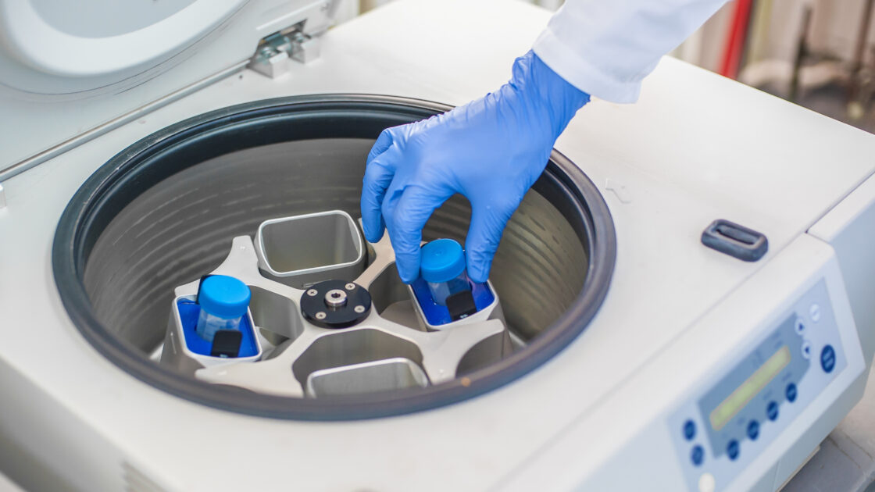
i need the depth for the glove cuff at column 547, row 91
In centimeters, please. 86.3 cm.
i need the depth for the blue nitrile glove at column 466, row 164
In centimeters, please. 86.2 cm.
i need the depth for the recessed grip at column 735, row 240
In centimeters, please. 80.2 cm.
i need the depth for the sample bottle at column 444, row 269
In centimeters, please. 84.9 cm.
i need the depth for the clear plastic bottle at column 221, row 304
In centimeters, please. 78.8 cm.
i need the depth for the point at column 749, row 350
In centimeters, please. 74.5 cm.
